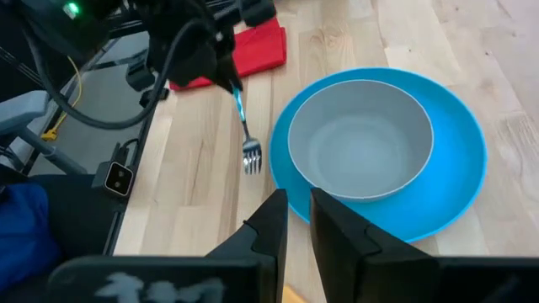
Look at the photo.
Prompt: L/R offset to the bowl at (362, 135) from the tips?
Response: right: 112 millimeters

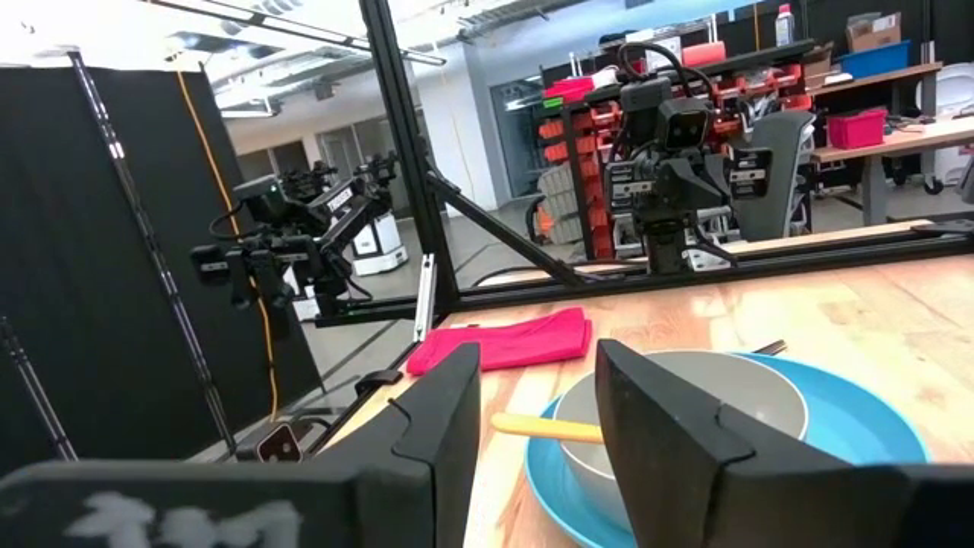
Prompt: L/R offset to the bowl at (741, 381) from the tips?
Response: right: 180 millimeters

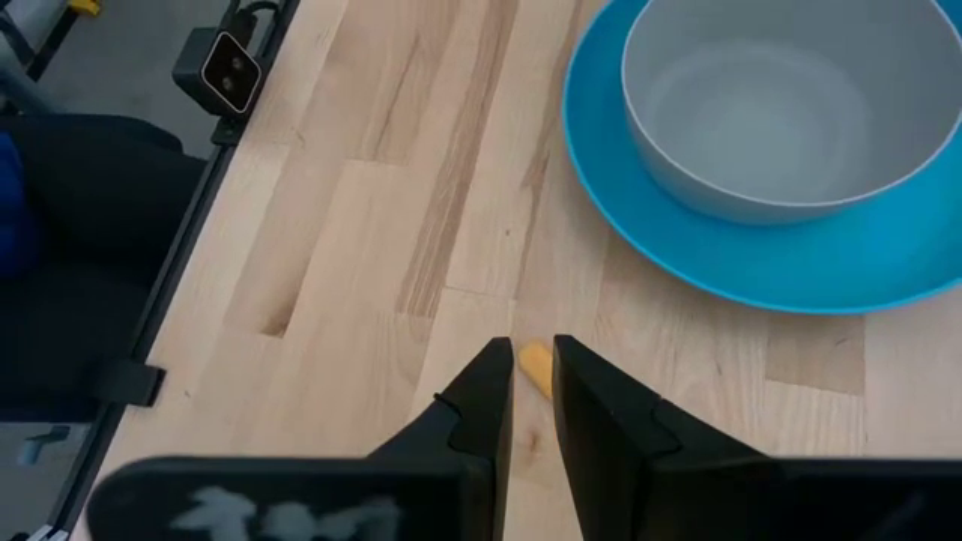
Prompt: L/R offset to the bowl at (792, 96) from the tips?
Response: right: 179 millimeters

